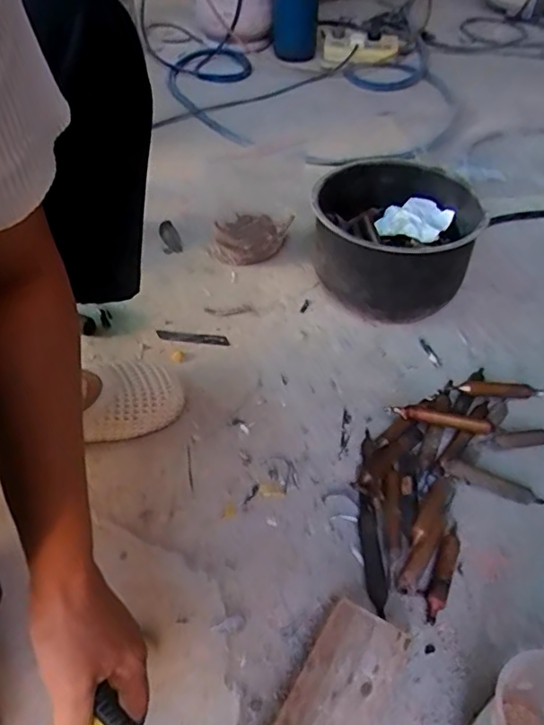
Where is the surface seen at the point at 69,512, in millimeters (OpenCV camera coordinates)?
(-133, 99, 368)

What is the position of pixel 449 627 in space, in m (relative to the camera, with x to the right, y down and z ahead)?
(0.169, 0.252, 0.534)

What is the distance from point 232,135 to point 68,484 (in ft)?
2.956

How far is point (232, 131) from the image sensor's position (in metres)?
1.120

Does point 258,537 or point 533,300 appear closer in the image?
point 258,537

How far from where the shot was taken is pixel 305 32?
1.332m

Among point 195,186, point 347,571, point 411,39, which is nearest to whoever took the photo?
point 347,571

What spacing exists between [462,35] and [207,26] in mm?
695

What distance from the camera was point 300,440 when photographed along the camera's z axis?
668 mm

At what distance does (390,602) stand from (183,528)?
221 mm

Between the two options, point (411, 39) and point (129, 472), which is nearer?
point (129, 472)

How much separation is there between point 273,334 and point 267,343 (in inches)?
0.82

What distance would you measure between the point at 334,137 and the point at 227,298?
55.2 centimetres

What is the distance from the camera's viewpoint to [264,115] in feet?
3.939

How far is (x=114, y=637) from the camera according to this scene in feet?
1.234

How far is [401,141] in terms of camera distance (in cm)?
112.3

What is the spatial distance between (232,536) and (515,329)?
0.468m

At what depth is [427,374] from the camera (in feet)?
2.384

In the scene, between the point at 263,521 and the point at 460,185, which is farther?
the point at 460,185

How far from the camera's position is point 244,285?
0.835 meters

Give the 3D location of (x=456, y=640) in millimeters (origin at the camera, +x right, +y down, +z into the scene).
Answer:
(174, 262, 529)

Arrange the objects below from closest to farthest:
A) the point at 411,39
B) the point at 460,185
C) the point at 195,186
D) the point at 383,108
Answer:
1. the point at 460,185
2. the point at 195,186
3. the point at 383,108
4. the point at 411,39

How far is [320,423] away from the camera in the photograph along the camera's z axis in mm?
684
